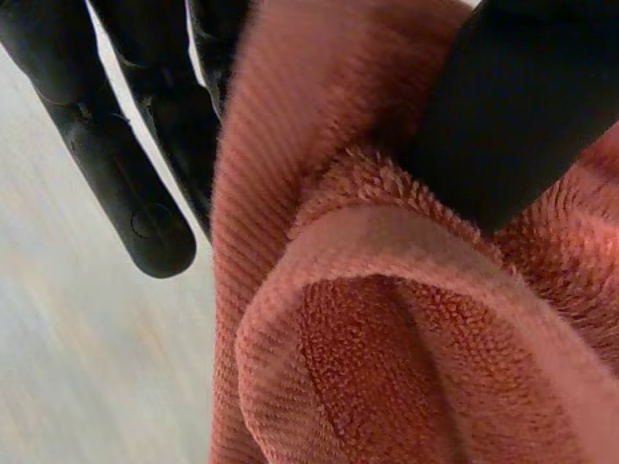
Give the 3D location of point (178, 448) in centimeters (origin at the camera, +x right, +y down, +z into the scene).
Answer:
(-12.1, 19.9, 46.5)

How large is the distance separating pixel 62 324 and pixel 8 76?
0.244 metres

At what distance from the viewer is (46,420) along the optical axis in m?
0.453

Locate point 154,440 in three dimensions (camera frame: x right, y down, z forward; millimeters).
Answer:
(-142, 191, 463)

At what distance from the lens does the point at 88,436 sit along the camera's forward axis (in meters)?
0.456

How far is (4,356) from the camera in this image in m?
0.457

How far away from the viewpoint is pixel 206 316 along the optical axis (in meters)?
0.490

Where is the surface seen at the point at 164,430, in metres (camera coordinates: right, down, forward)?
(-0.133, 0.182, 0.466)

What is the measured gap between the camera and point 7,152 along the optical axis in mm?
491

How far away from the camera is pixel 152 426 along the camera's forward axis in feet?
1.527

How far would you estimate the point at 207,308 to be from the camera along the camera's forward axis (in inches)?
19.33

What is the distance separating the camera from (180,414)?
1.546 ft

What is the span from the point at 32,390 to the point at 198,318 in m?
0.159

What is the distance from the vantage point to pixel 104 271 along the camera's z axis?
0.484 metres
